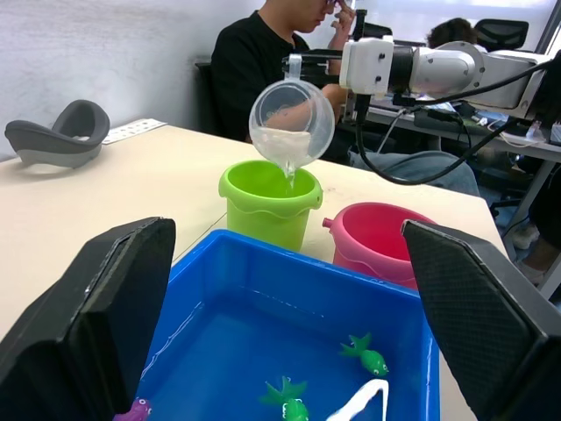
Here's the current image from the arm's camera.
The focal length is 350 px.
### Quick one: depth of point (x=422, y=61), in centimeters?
34.3 centimeters

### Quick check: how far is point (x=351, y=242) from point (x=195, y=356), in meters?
0.168 meters

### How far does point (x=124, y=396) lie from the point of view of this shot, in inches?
2.6 inches

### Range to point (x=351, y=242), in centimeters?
32.2 centimeters

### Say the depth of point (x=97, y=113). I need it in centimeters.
65.2 centimeters

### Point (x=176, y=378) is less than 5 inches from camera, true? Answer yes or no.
no

